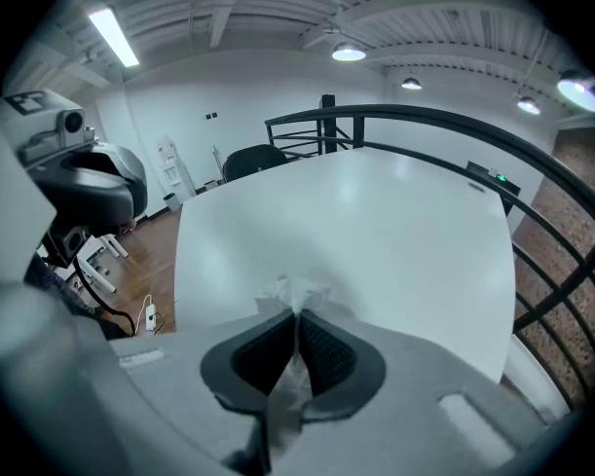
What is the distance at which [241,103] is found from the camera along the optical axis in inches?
79.60

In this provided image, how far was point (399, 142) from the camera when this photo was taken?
343.5cm

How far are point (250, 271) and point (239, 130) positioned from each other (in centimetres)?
316.1

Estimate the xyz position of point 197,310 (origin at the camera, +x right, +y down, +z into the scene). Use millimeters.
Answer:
(-109, 79, 134)

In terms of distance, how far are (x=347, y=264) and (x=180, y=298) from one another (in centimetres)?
20.2

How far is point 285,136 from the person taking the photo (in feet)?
4.877

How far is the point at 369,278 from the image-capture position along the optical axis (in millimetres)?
141

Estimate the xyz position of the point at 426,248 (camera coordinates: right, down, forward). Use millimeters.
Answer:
(165, 15, 153)

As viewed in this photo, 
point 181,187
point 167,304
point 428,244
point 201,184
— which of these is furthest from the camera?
point 201,184

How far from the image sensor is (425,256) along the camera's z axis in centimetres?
14.6

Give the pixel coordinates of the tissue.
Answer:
[293, 292]

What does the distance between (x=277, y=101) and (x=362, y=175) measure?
3.255 meters

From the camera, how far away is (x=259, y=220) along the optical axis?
9.57 inches

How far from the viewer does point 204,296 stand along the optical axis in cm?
14.6

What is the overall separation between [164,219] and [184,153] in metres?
1.226

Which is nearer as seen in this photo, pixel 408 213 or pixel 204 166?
pixel 408 213

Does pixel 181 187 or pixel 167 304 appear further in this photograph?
pixel 181 187

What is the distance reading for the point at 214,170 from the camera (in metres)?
2.475
